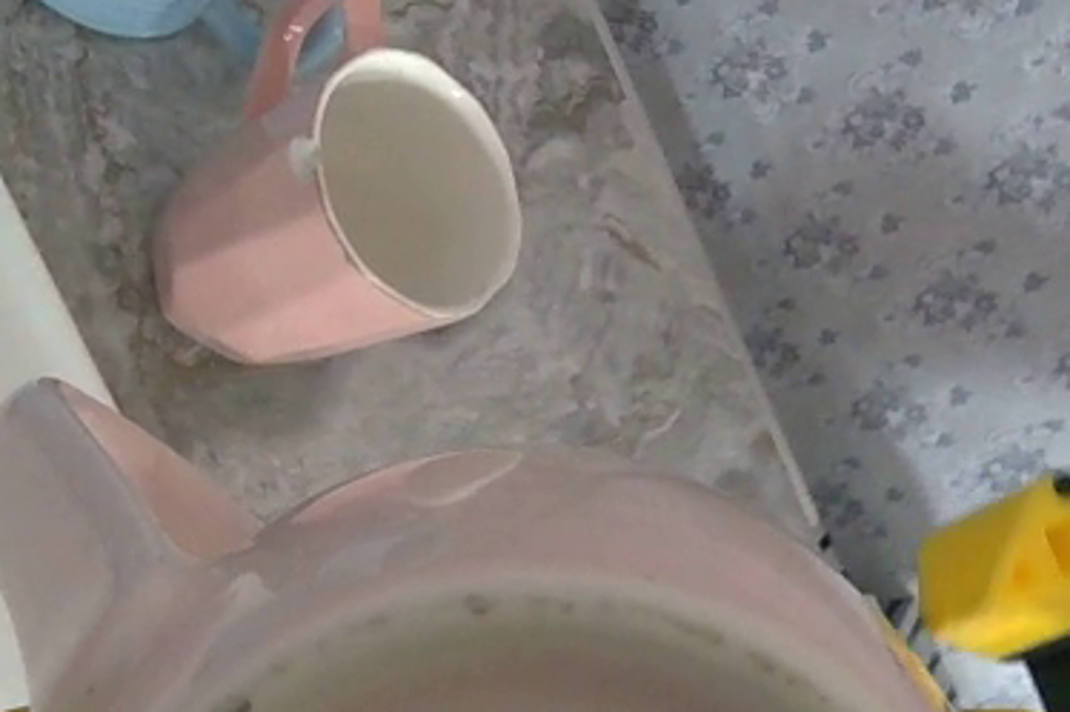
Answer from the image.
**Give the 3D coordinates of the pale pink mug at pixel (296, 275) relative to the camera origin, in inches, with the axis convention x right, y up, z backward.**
(-2.4, 0.9, -12.8)

